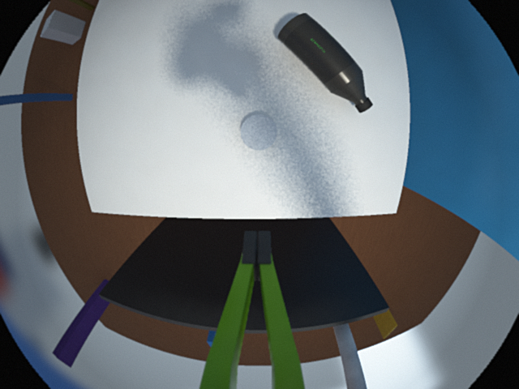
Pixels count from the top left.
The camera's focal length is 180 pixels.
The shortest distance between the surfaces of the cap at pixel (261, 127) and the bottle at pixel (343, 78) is 11 centimeters.
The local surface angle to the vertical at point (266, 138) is 90 degrees.
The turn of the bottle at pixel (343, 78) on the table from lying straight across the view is 47 degrees.
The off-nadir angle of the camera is 20 degrees.
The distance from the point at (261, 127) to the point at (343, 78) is 15 centimeters.
